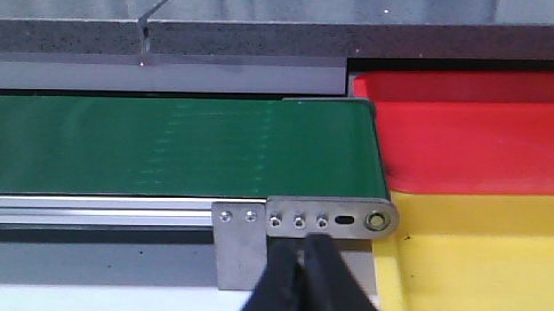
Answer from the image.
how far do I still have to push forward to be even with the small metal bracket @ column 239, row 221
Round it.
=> 21 cm.
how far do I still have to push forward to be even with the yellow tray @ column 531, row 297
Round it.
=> 20 cm.
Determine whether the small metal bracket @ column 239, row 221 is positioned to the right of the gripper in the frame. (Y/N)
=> N.
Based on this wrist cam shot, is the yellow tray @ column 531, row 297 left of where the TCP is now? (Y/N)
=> N.
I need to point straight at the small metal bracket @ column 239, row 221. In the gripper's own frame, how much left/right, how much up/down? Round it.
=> 4 cm left and 10 cm down.
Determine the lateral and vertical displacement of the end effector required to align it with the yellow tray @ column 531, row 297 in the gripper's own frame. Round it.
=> 14 cm right and 16 cm down.
